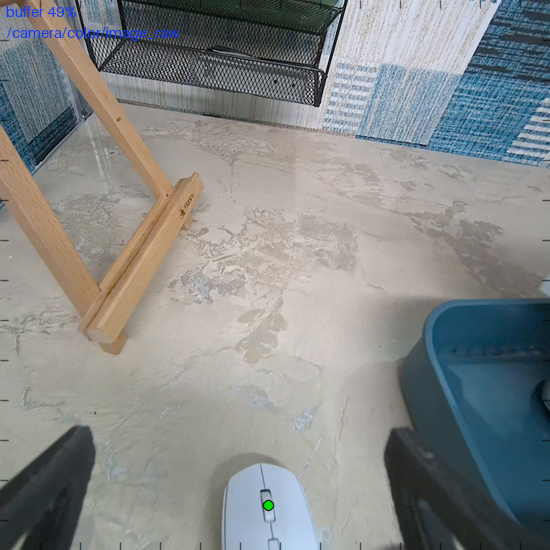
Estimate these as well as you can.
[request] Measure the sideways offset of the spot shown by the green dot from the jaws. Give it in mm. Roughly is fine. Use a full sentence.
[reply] Seen from the wrist camera, the spot shown by the green dot is offset from the fingertips by 15 mm right.
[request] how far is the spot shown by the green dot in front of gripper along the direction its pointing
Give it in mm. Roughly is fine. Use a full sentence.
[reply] The forward offset of the spot shown by the green dot from the gripper's fingertips along the approach axis is 43 mm.
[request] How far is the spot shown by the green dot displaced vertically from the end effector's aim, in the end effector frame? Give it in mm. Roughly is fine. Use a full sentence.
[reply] The up/down move of the end effector in its own frame that lines it up with the spot shown by the green dot is 117 mm down.
